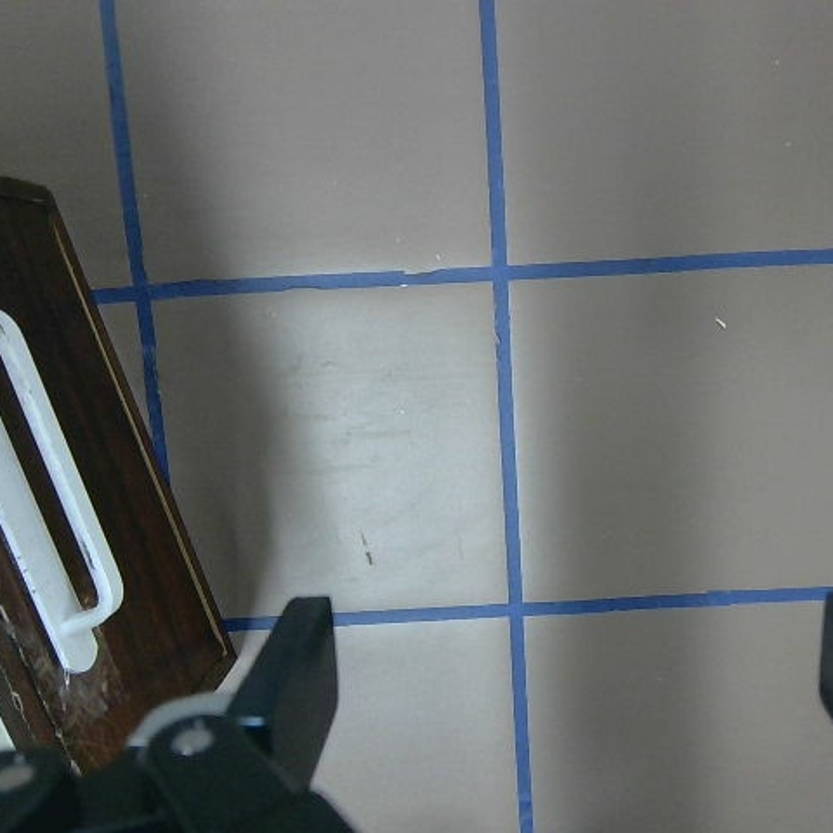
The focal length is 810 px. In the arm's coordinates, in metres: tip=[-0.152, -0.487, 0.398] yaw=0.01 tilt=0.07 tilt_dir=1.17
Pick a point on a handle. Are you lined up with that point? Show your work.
Handle: at (66, 620)
Where the gripper would land: (533, 388)
Gap right in the image ~ -0.234 m
Gap up in the image ~ -0.094 m
Image right, in the arm's axes = (cos(yaw), sin(yaw)) = (cos(0.01), sin(0.01)) = (1.000, 0.010)
Image up, in the arm's axes = (-sin(yaw), cos(yaw)) = (-0.010, 1.000)
Move = gap right * image right + gap up * image up = -0.234 * (1.000, 0.010) + (-0.094) * (-0.010, 1.000) = (-0.233, -0.096) m
New position = tip + move = (-0.152, -0.487) + (-0.233, -0.096) = (-0.385, -0.583) m
Distance to move = sqrt((-0.233)**2 + (-0.096)**2) = 0.252 m
Lined up (within 0.02 m)? 0.252 >= 0.02, so no
